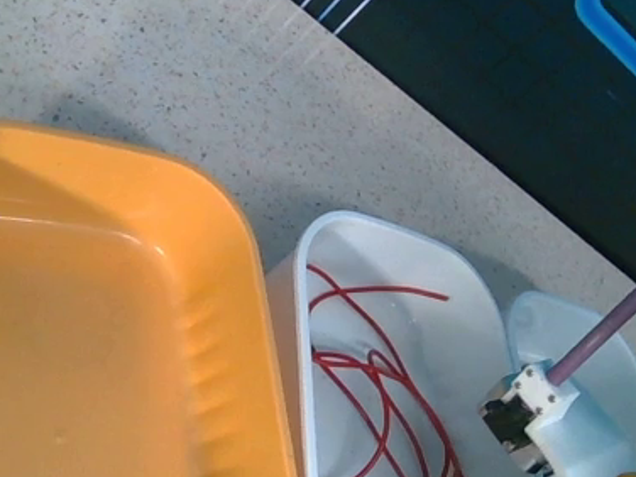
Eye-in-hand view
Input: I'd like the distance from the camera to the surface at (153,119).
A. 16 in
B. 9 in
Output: A.
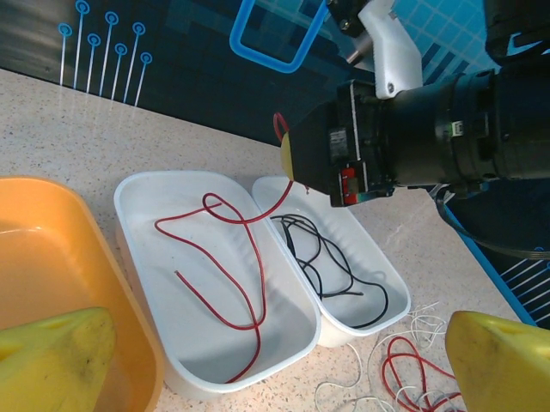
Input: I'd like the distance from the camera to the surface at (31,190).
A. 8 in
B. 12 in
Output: B.
